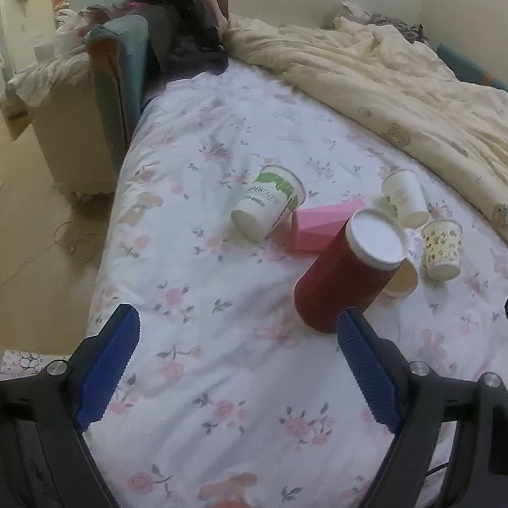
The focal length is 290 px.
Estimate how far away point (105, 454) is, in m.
0.162
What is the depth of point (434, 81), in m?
0.745
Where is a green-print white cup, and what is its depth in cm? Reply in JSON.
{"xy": [266, 205], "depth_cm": 33.1}
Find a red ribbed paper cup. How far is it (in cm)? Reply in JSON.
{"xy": [342, 281], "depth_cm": 23.4}
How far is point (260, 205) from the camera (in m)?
0.329
